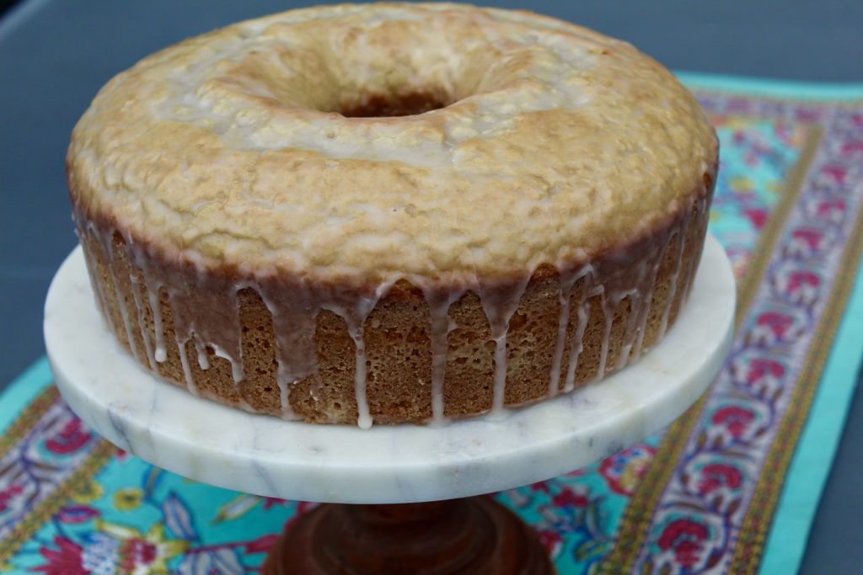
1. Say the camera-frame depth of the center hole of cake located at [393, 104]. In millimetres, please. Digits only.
677
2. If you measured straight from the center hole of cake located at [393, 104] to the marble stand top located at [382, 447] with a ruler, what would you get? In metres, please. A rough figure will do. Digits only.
0.19
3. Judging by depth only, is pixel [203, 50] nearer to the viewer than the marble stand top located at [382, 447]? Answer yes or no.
No
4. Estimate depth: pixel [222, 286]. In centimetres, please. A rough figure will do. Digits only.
54
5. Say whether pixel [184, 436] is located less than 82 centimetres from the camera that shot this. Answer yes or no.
Yes
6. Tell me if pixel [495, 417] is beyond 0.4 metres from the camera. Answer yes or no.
Yes
